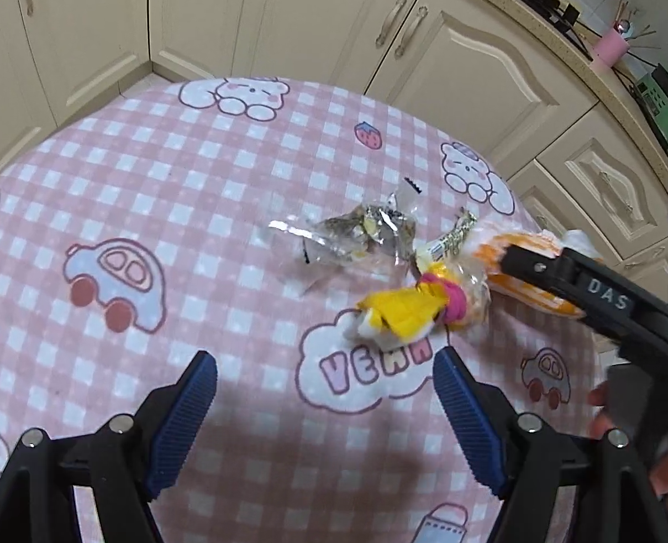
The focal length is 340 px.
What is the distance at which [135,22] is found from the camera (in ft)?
2.44

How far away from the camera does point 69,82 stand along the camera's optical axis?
682 mm

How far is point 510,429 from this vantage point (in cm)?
7.3

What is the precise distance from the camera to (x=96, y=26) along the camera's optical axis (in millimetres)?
616

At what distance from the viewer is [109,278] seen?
14.9 cm

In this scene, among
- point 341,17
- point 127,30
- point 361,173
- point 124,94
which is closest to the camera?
point 361,173

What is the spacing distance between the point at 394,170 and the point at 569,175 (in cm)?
64.3

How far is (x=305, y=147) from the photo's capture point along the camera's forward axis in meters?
0.21

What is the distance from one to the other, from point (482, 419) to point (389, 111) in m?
0.25

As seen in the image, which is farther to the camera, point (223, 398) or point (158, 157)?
point (158, 157)

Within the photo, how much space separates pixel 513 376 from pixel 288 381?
155 millimetres

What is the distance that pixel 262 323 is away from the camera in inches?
6.63

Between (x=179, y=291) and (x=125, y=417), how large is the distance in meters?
0.10

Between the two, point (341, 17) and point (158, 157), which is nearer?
point (158, 157)

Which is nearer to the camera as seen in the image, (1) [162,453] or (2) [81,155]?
(1) [162,453]

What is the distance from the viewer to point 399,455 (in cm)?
16.6

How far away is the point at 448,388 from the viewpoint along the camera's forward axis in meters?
0.10

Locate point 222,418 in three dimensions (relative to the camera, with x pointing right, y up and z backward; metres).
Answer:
(-0.053, -0.071, -0.146)

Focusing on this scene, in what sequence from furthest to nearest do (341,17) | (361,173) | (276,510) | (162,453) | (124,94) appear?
(124,94), (341,17), (361,173), (276,510), (162,453)

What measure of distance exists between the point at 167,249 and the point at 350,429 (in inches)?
5.29

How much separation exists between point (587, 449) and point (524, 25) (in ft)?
2.20

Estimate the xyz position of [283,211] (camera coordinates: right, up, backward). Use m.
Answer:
(-0.029, 0.035, -0.193)

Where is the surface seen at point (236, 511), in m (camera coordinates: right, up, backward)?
(-0.046, -0.117, -0.131)
